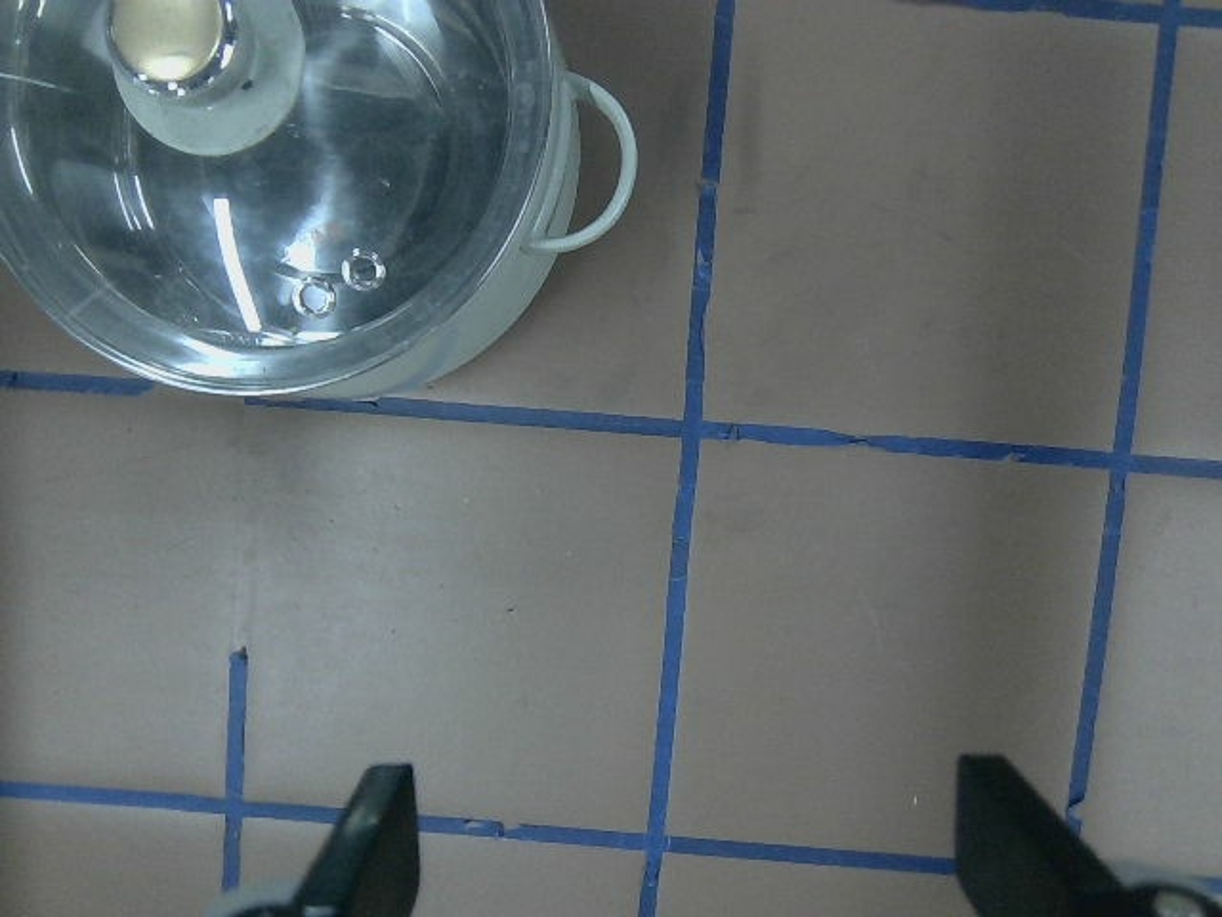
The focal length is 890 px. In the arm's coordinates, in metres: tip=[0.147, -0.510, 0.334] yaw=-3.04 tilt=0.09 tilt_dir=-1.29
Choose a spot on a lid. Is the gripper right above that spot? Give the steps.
Lid: pixel (256, 191)
Going straight down, the gripper lands at: (649, 549)
Error right in the picture ≈ -0.181 m
Error up in the picture ≈ 0.181 m
Picture right, in the arm's axes = (cos(yaw), sin(yaw)) = (cos(-3.04), sin(-3.04)) = (-0.995, -0.101)
Picture up, in the arm's axes = (-sin(yaw), cos(yaw)) = (0.101, -0.995)
Move = error right * picture right + error up * picture up = -0.181 * (-0.995, -0.101) + 0.181 * (0.101, -0.995) = (0.198, -0.162) m
Goal = tip + move = (0.147, -0.510) + (0.198, -0.162) = (0.345, -0.672) m
Distance to move = sqrt(0.198^2 + (-0.162)^2) = 0.256 m
Lined up (within 0.02 m)? 0.256 >= 0.02, so no
